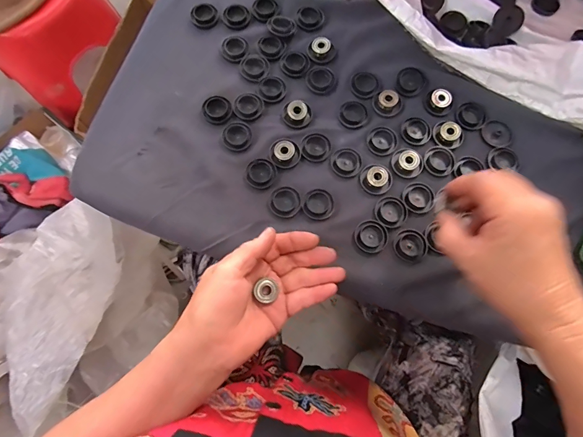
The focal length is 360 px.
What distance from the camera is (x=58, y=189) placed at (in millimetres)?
757

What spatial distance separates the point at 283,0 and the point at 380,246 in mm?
321

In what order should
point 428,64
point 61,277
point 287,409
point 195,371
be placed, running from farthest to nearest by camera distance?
1. point 61,277
2. point 428,64
3. point 287,409
4. point 195,371

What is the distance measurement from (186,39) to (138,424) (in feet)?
1.314

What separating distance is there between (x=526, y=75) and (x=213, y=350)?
415 millimetres

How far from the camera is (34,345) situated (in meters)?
0.452

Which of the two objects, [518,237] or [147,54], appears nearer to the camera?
[518,237]

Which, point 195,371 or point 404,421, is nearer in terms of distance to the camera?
point 195,371

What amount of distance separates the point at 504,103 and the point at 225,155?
1.067ft

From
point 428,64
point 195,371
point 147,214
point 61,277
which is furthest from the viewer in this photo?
point 61,277

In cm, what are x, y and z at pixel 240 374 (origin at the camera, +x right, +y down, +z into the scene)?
(-6.0, 18.5, 42.8)

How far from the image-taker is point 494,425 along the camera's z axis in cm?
37.0

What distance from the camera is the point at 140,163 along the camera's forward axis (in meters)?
0.388

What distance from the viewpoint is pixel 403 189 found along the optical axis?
0.375m

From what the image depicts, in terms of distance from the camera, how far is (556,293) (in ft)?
0.732

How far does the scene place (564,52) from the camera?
14.86 inches

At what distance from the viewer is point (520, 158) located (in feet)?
1.244

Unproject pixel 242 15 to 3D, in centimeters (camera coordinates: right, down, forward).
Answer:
(-5.8, -24.5, 43.5)

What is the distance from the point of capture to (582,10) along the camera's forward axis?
43.6cm

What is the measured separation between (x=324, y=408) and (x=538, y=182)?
1.060ft

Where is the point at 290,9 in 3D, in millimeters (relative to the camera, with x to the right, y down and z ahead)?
(-1, -254, 434)

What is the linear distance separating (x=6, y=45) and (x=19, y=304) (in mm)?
585

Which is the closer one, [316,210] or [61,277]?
[316,210]
